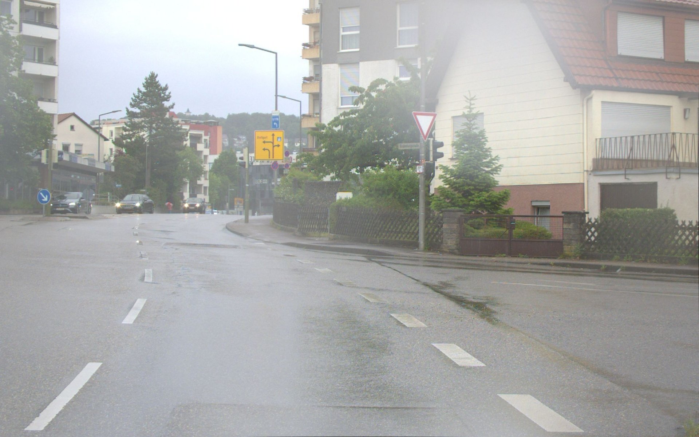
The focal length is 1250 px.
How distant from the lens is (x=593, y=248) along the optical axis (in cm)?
2869

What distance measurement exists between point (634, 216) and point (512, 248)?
3.08 metres

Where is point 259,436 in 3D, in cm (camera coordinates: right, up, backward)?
(-55, -139, -785)

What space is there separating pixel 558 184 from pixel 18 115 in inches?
1950

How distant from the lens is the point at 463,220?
31.1 meters

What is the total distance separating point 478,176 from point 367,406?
23446 mm

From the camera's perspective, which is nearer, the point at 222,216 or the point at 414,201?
the point at 414,201

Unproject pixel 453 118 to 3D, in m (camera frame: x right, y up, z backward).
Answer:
(3.27, 2.95, -38.59)

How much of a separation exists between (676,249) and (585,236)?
2.27 meters

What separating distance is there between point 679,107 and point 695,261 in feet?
26.0

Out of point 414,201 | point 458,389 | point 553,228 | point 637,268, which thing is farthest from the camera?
point 414,201

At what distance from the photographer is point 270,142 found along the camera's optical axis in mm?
62468

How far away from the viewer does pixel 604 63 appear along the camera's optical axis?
32974mm

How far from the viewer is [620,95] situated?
32767mm

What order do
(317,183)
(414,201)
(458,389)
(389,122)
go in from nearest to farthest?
(458,389)
(414,201)
(389,122)
(317,183)

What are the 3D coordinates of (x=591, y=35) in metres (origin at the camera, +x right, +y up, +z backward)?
(6.58, 4.79, -33.65)

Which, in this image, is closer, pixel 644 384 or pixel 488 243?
pixel 644 384

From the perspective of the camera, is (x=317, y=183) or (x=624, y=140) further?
(x=317, y=183)

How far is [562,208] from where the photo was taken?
33.7m

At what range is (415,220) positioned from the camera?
32.5m

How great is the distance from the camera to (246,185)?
6241 centimetres

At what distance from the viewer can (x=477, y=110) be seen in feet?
123

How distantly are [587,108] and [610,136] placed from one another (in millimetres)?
980
